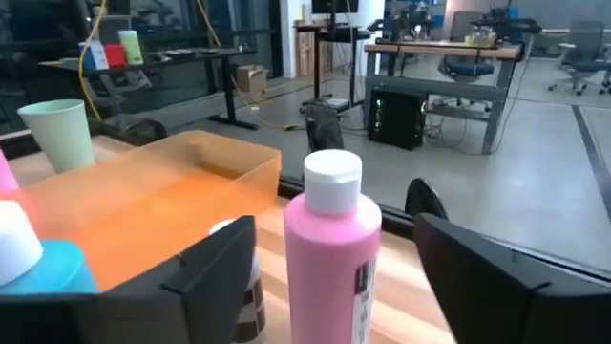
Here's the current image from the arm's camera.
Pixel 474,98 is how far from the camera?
258 centimeters.
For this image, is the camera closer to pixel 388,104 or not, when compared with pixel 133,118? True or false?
True.
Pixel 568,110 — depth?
373 centimeters.
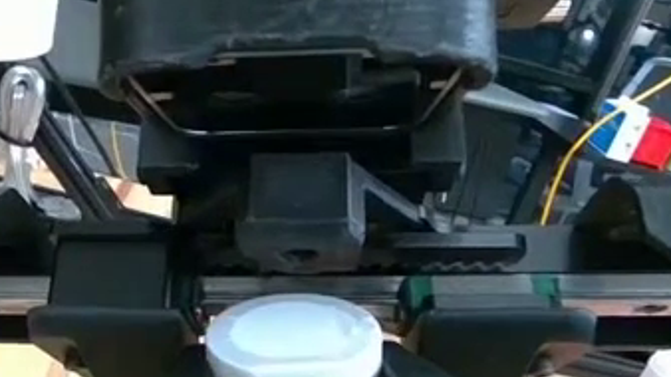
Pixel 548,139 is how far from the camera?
243 centimeters.
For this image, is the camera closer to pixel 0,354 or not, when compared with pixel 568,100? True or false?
True.
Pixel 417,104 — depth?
10 centimeters.
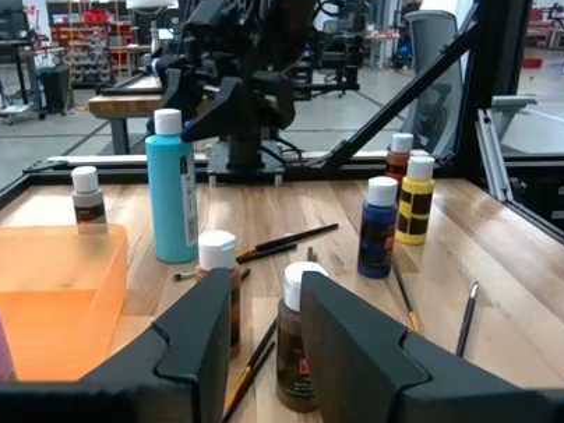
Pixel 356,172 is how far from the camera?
68 centimeters.
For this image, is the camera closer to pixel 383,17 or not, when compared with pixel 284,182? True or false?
False.
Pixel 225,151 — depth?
73 centimeters.
